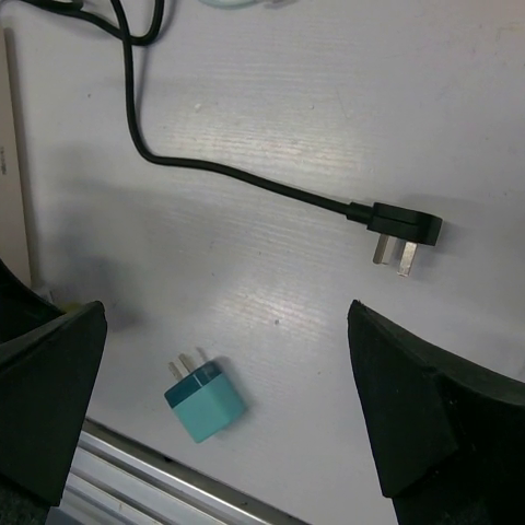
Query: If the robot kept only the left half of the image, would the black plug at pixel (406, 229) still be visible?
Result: no
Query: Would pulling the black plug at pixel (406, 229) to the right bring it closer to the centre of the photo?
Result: no
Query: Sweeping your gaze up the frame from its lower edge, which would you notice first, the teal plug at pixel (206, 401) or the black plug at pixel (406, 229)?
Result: the teal plug
